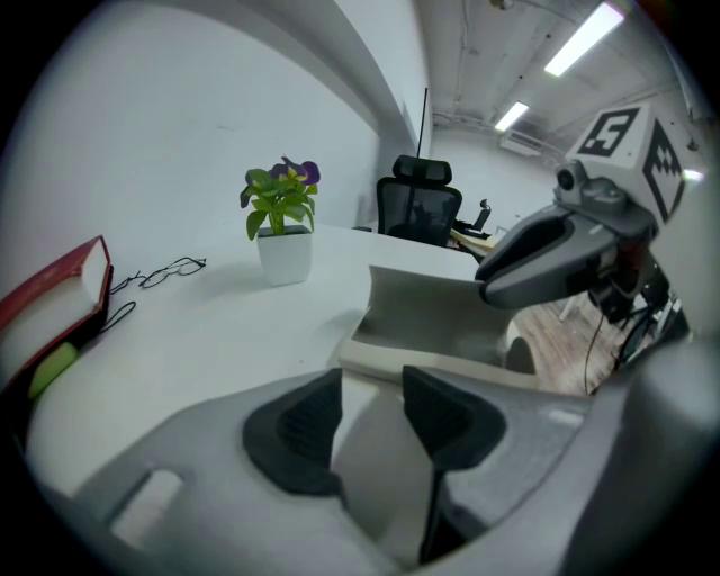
What is the distance between the camera and the spot at column 383, row 386?
A) 11 cm
B) 20 cm
Answer: A
What is the distance between the camera and the spot at column 412, row 360?
A) 36 cm
B) 20 cm
C) 11 cm
Answer: C
What is the distance between the camera and the spot at column 331, row 248?
A) 76 cm
B) 36 cm
C) 161 cm
Answer: B
